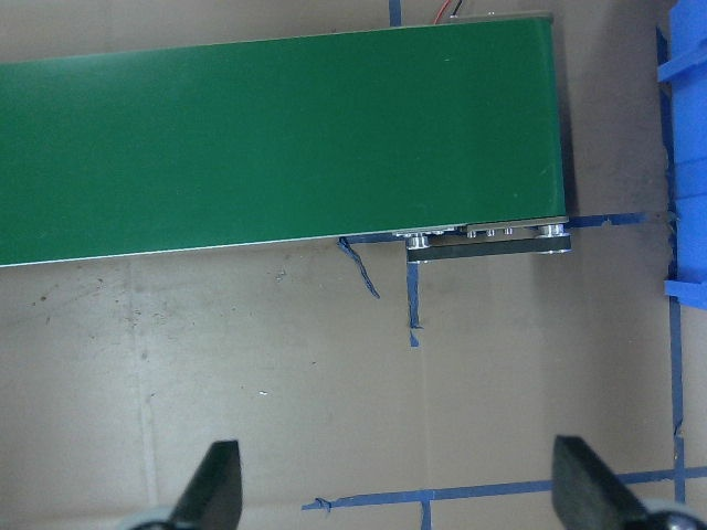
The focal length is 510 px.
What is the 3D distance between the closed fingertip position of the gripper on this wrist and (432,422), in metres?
0.326

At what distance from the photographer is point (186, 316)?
0.461 meters

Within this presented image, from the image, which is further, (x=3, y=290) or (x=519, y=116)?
(x=3, y=290)

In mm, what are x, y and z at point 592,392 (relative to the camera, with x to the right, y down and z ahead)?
(217, 117, 471)

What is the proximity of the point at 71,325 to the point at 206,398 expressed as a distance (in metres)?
0.137

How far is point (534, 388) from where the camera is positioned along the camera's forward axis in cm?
47.0

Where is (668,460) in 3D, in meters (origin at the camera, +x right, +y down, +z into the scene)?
(0.291, 0.182, 0.475)

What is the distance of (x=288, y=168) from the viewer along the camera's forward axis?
0.386m

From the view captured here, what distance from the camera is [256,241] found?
1.265 ft

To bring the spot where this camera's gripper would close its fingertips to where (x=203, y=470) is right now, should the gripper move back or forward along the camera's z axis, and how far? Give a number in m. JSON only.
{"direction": "back", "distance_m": 0.034}

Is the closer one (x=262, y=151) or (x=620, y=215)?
(x=262, y=151)

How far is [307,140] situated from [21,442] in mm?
377

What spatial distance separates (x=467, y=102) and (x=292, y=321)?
9.33 inches

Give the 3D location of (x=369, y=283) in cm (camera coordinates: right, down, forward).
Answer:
(1.2, 1.6, 46.3)

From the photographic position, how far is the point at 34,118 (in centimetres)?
38.2

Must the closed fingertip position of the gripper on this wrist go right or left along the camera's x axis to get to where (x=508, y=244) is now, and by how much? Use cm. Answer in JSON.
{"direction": "right", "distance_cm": 10.6}

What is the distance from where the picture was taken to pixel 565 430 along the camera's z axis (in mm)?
472

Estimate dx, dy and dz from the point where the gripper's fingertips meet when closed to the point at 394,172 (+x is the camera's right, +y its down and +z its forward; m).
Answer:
(0.018, -0.127, 0.227)

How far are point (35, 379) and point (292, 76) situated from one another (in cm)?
35.1

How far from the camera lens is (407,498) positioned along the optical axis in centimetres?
47.2

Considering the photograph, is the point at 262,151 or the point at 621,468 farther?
the point at 621,468

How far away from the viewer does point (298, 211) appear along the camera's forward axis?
386 mm

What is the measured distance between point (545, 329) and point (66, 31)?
50.2 centimetres

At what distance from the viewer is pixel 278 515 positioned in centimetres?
47.0

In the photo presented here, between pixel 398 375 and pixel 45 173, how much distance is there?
0.330 meters
